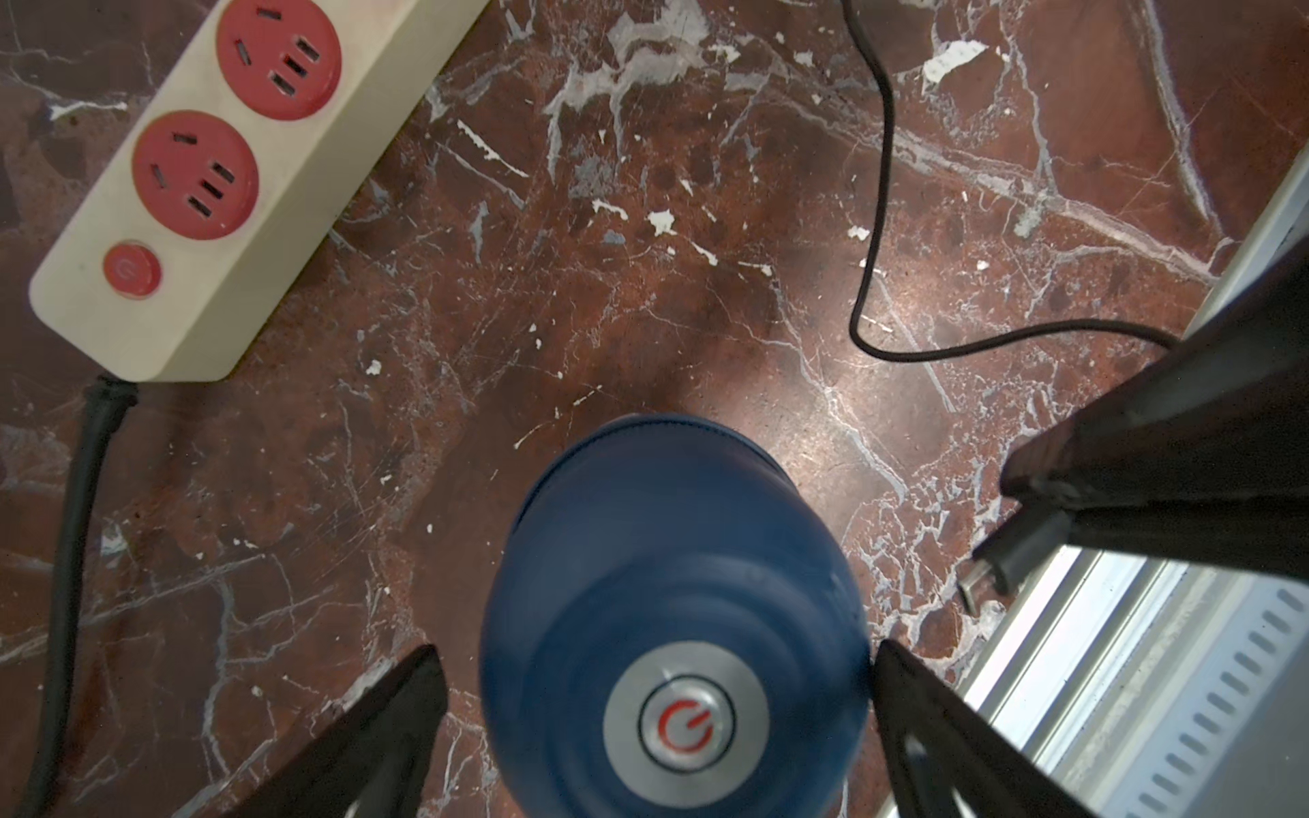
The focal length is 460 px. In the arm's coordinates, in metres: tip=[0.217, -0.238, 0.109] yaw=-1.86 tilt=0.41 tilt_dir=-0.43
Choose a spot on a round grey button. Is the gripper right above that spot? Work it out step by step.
Round grey button: pixel (688, 720)
Going straight down, the gripper lands at: (651, 666)
Offset right in the picture ≈ 0.005 m
Offset up in the picture ≈ 0.000 m
Picture right, in the arm's axes = (cos(yaw), sin(yaw)) = (cos(-1.86), sin(-1.86)) = (-0.285, -0.958)
Picture up, in the arm's axes = (-sin(yaw), cos(yaw)) = (0.958, -0.285)
Move = offset right * picture right + offset up * picture up = 0.005 * (-0.285, -0.958) + 0.000 * (0.958, -0.285) = (-0.001, -0.005) m
Goal = tip + move = (0.217, -0.238) + (-0.001, -0.005) = (0.216, -0.243) m
Distance to move = sqrt((-0.001)^2 + (-0.005)^2) = 0.005 m
Lined up (within 0.02 m)? 0.005 < 0.02, so yes
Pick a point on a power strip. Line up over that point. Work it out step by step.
Power strip: pixel (161, 302)
Going straight down, the gripper lands at: (651, 666)
Offset right in the picture ≈ -0.155 m
Offset up in the picture ≈ 0.080 m
Picture right, in the arm's axes = (cos(yaw), sin(yaw)) = (cos(-1.86), sin(-1.86)) = (-0.285, -0.958)
Picture up, in the arm's axes = (-sin(yaw), cos(yaw)) = (0.958, -0.285)
Move = offset right * picture right + offset up * picture up = -0.155 * (-0.285, -0.958) + 0.080 * (0.958, -0.285) = (0.121, 0.126) m
Goal = tip + move = (0.217, -0.238) + (0.121, 0.126) = (0.338, -0.112) m
Distance to move = sqrt(0.121^2 + 0.126^2) = 0.175 m
Lined up before the move (within 0.02 m)? 0.175 >= 0.02, so no
